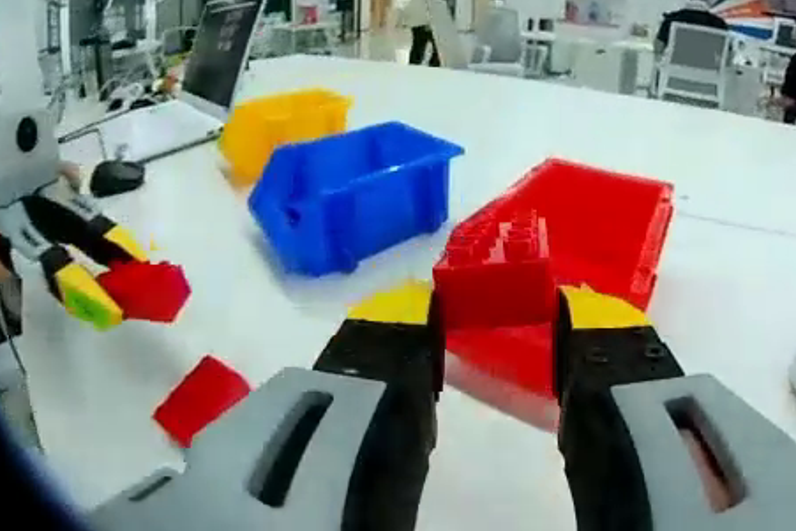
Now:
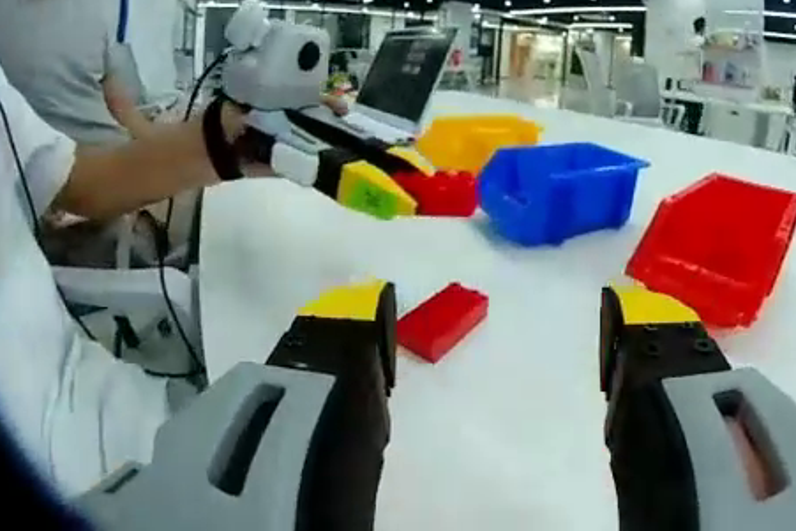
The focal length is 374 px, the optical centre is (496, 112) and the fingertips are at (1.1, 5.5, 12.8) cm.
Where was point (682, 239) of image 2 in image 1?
[504, 254]
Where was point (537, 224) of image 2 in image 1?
[318, 250]
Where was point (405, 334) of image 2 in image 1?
[166, 416]
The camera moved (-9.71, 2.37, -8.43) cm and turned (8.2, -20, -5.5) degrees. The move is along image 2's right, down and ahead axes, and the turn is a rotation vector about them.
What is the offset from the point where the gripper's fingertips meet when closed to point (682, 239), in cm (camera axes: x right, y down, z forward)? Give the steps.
Match in image 1: (504, 254)
Lens distortion: too large to triangulate
Estimated depth ≈ 30.6 cm
Right of the camera ≈ 17.5 cm
Down from the camera ≈ 11.9 cm
Offset = (right, down, depth) − fingertips = (17.5, 11.9, 30.6) − (1.1, 5.5, 12.8) = (16.4, 6.4, 17.8) cm
Would the fingertips close on that exact spot? no
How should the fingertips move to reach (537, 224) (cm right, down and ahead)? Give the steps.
Match in image 1: (318, 250)
Lens distortion: too large to triangulate
Estimated depth ≈ 33.9 cm
Right of the camera ≈ 3.8 cm
Down from the camera ≈ 10.6 cm
Offset = (right, down, depth) − fingertips = (3.8, 10.6, 33.9) − (1.1, 5.5, 12.8) = (2.7, 5.1, 21.1) cm
Would the fingertips close on that exact spot? no
